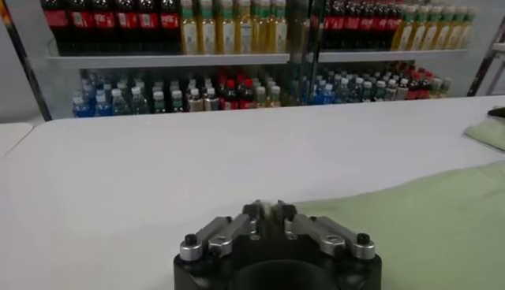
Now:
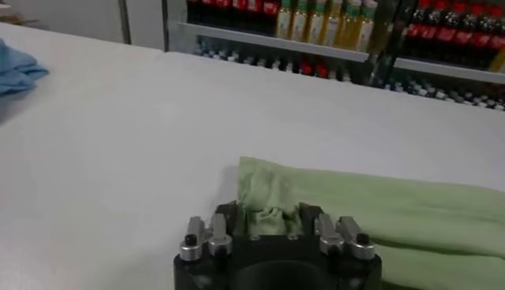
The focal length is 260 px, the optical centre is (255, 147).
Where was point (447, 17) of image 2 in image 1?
[348, 7]
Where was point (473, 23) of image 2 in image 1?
[371, 9]
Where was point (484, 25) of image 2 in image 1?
[380, 10]
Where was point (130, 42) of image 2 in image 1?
out of view
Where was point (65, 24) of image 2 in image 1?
out of view
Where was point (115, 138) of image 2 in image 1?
out of view
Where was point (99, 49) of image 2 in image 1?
out of view
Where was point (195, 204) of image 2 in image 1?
out of view
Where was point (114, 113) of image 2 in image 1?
out of view
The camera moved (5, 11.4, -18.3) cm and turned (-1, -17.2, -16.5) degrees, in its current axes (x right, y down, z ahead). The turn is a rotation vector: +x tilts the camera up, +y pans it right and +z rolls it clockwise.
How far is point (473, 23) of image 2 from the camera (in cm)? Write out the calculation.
In image 1: (371, 9)
Lens distortion: small
Without the rotation = (371, 9) rotated by (1, 17.2, 16.5) degrees = (533, 30)
Shift in x = 533 - 473 = 60 px
Pixels from centre = 533 - 255 = 278 px
Depth = (focal length * move right - pixels from centre * move ahead) / shift = (260 * 5 - 278 * (-18.3)) / 60 = (1300 - (-5087.4)) / 60 = 6387.4 / 60 = 106.5 cm
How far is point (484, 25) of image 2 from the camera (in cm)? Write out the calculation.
In image 1: (380, 10)
Lens distortion: small
Without the rotation = (380, 10) rotated by (1, 17.2, 16.5) degrees = (546, 33)
Shift in x = 546 - 484 = 62 px
Pixels from centre = 546 - 255 = 291 px
Depth = (focal length * move right - pixels from centre * move ahead) / shift = (260 * 5 - 291 * (-18.3)) / 62 = (1300 - (-5325.3)) / 62 = 6625.3 / 62 = 106.9 cm
